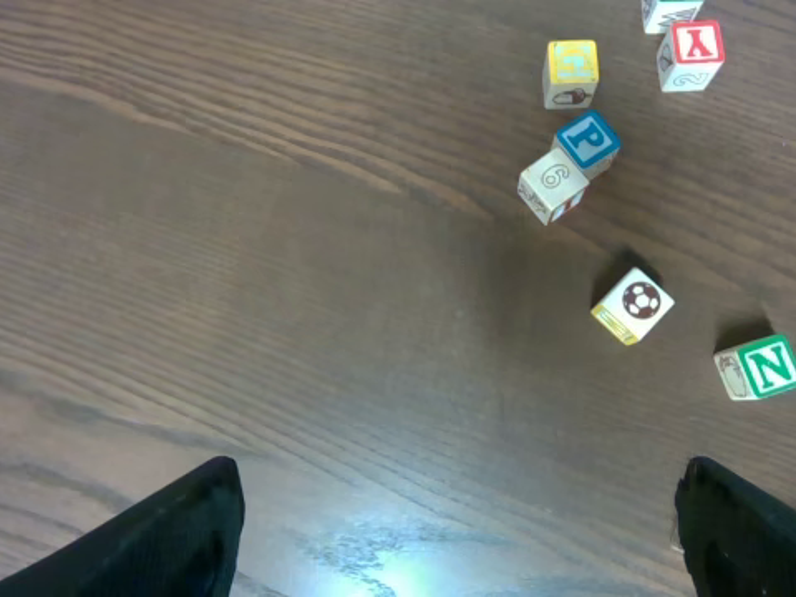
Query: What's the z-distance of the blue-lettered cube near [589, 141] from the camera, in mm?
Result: 325 millimeters
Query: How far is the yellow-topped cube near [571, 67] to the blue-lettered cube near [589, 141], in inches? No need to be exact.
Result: 2 inches
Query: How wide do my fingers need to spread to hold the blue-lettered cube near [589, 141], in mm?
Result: 34 millimeters
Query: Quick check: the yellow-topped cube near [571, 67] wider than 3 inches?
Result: no
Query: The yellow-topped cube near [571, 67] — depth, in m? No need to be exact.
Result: 0.34 meters
